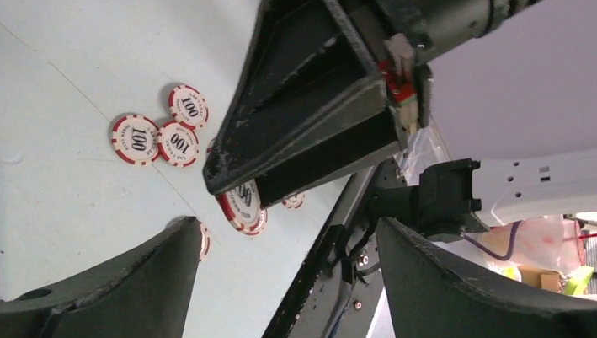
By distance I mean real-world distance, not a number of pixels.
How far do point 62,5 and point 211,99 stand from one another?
0.133 m

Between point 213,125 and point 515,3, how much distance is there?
0.254 m

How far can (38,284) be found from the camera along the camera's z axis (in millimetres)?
218

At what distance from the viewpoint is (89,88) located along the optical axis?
26.2 cm

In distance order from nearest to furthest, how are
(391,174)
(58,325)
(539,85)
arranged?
1. (58,325)
2. (391,174)
3. (539,85)

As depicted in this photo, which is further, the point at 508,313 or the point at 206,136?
the point at 206,136

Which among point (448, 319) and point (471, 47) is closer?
point (448, 319)

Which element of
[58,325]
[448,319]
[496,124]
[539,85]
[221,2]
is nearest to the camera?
[58,325]

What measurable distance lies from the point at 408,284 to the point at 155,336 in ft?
0.252

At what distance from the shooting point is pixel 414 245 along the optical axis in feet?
0.354

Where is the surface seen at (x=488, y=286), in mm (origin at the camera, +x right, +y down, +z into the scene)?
(41, 25, 77)

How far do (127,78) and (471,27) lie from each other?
0.246 meters

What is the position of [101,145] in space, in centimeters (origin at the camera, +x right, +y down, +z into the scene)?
(-14.5, -1.7, 26.1)

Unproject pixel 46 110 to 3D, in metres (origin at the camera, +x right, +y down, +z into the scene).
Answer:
(-0.169, -0.039, 0.238)

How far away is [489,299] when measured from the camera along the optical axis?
6.7 cm

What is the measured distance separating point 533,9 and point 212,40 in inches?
19.02

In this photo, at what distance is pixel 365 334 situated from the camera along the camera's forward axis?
44.7 centimetres

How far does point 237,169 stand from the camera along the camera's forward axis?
0.145m

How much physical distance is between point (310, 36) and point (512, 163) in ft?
1.050

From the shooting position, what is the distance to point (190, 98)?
1.064 feet

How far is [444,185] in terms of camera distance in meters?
0.416

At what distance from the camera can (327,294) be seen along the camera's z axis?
412 millimetres

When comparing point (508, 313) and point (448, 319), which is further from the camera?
point (448, 319)
